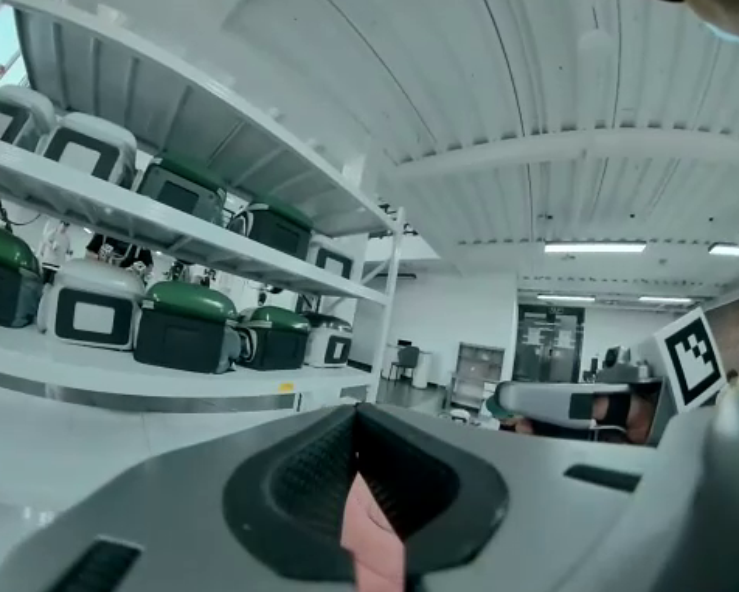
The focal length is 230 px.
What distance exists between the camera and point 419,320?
16.120ft

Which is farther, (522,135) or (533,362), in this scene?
(533,362)

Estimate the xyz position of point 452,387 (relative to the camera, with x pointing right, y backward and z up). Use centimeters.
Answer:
(160.0, -427.4, -176.0)

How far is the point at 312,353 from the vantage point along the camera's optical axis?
3.887ft

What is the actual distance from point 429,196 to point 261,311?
8.064ft

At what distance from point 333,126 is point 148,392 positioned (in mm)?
2081

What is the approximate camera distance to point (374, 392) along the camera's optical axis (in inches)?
53.41

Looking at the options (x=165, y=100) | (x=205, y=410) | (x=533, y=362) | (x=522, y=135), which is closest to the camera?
(x=165, y=100)

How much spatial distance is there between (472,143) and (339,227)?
148.3cm

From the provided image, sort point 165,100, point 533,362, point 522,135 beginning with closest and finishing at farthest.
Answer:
point 165,100 < point 522,135 < point 533,362

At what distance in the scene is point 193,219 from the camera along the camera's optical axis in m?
0.526

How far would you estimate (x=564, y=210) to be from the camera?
225.7cm

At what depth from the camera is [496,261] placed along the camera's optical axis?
3929 mm

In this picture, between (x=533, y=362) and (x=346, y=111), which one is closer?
(x=346, y=111)

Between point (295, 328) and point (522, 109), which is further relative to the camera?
point (522, 109)

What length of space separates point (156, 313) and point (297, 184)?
2.904 ft

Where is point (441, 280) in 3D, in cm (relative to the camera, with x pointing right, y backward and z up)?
(151.2, -480.7, 31.7)

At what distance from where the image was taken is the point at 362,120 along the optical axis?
174.4 cm

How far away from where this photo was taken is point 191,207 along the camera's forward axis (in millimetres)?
654

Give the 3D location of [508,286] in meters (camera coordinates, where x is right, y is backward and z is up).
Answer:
(2.625, -4.117, 0.153)

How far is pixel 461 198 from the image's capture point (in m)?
2.552

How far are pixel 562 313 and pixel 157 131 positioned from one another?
6377 millimetres

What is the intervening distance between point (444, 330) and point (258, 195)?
423.1 cm
